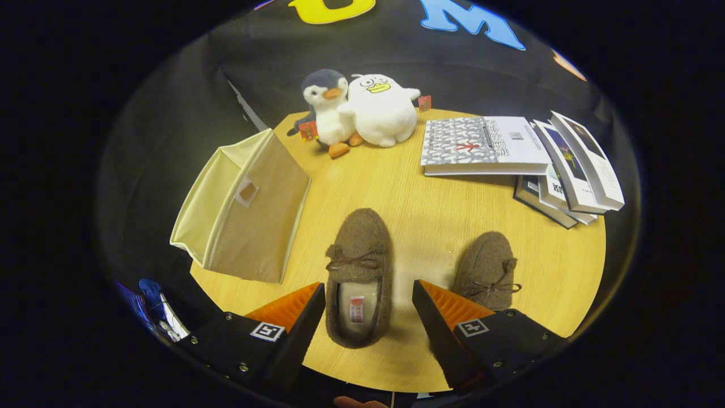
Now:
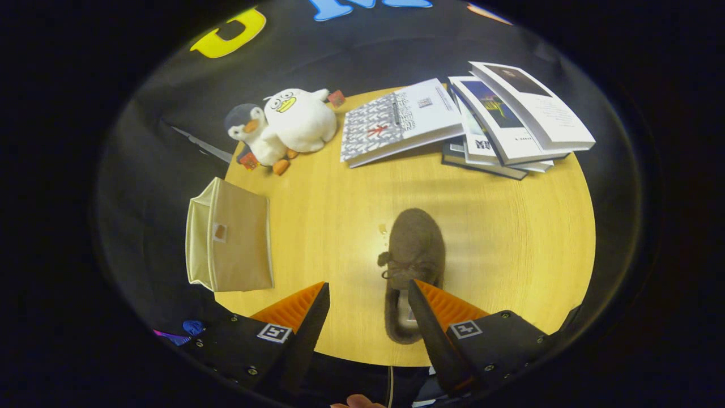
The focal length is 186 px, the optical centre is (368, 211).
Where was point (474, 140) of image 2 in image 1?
[552, 182]
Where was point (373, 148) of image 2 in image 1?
[464, 162]
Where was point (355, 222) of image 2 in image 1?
[419, 233]
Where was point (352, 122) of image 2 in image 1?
[435, 130]
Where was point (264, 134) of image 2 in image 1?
[342, 108]
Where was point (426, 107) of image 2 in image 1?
[517, 140]
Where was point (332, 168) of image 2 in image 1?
[401, 169]
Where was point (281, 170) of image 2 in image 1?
[337, 154]
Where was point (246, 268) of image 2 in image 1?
[259, 251]
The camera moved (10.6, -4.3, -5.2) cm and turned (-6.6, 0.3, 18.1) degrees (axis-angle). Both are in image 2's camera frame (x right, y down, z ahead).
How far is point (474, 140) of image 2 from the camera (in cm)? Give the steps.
In image 1: (552, 182)
Lens distortion: too large to triangulate
Depth by eye ~ 23.8 cm
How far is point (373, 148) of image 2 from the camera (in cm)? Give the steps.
In image 1: (464, 162)
Lens distortion: too large to triangulate
Depth by eye ~ 30.6 cm
